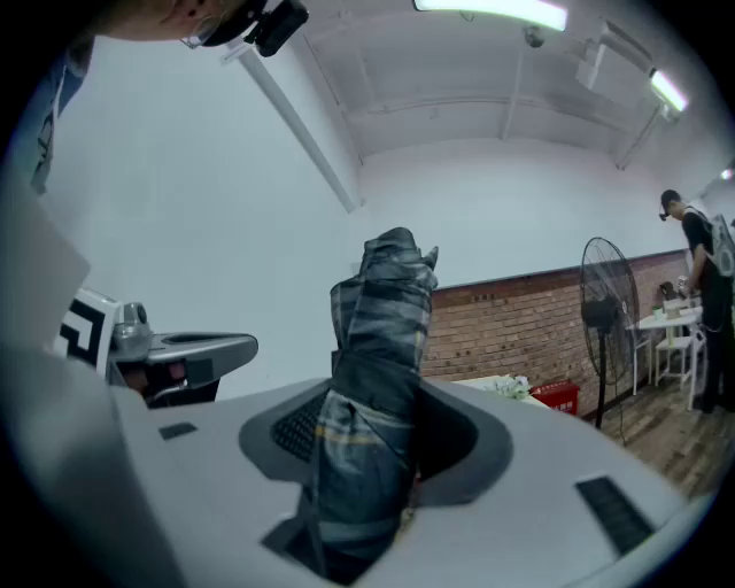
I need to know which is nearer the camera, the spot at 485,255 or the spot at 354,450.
the spot at 354,450
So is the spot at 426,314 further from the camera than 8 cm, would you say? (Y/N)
Y
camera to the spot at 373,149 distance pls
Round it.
172 cm
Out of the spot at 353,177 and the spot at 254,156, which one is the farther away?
the spot at 353,177
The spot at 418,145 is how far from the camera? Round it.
161 cm
